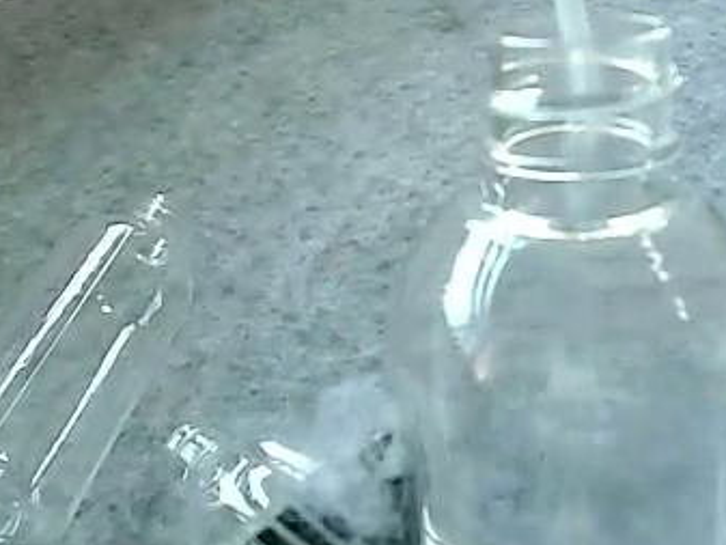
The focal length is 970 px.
Question: Find the depth of the point at [233, 324].
A. 18in B. 12in
Answer: B.

Question: How far off is the point at [24, 22] from whoever took this picture?
A. 6in B. 19in C. 3in D. 11in
Answer: B.

Question: I want to know how far the point at [255, 82] is from the camera.
A. 8in B. 4in C. 2in D. 16in
Answer: D.

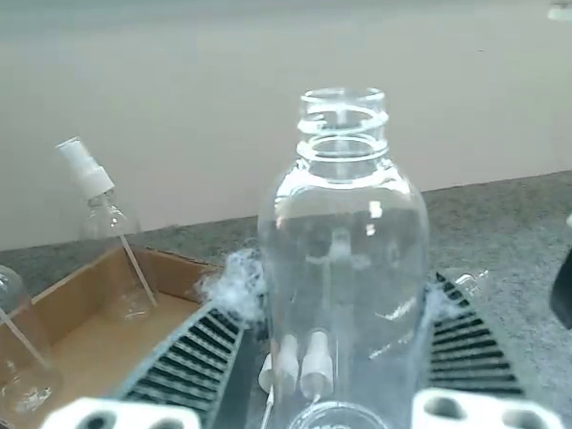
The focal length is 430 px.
Question: Find the depth of the point at [114, 249].
A. 3in B. 1in C. 13in D. 6in
Answer: C.

Question: How far off is the point at [109, 133] from whoever took this picture?
A. 8in B. 17in
Answer: B.

Question: I want to know how far the point at [256, 127] is from the camera.
A. 63in B. 18in C. 33in
Answer: B.

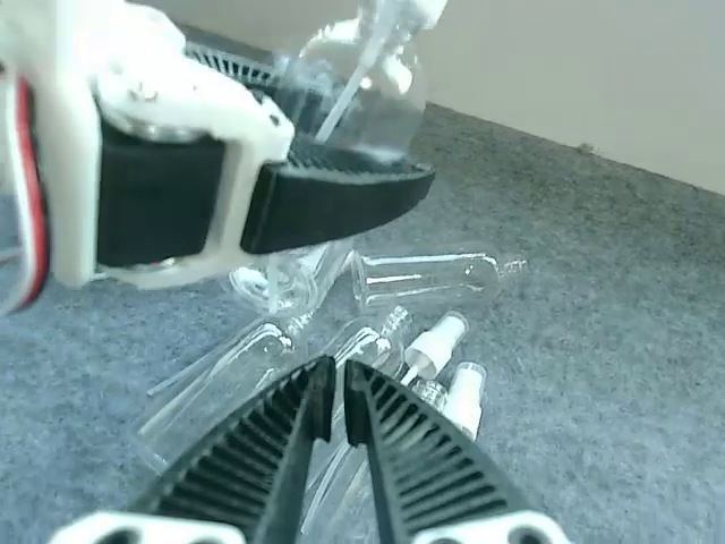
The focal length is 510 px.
Question: Find the depth of the point at [164, 132]. (Unit: inches)
Answer: 4in

Question: How far off is the point at [172, 101] from whoever took this picture?
A. 2in B. 18in C. 8in D. 4in
Answer: D.

Question: I want to know how far the point at [199, 205] is from the camera.
A. 3in B. 4in
Answer: B.

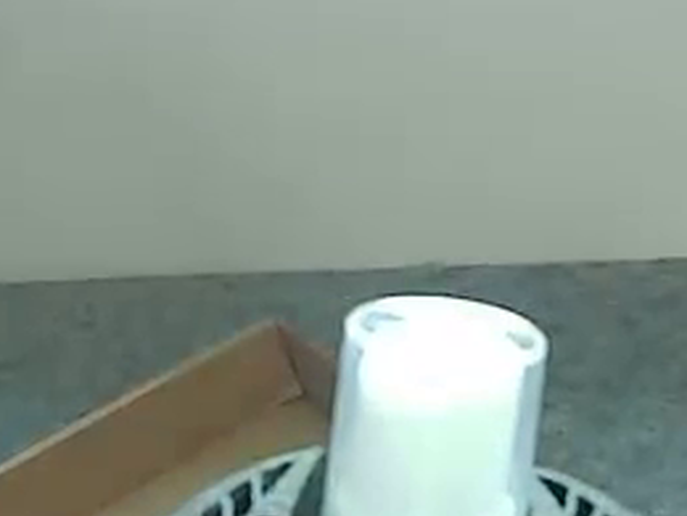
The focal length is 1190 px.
Question: Find the depth of the point at [122, 467].
A. 20in B. 14in C. 10in
Answer: A.

Question: How far off is the point at [289, 490] from whoever took this picture?
A. 8in B. 5in
Answer: B.

Question: I want to know how far the point at [204, 35] is from the camera.
A. 22in B. 45in
Answer: A.

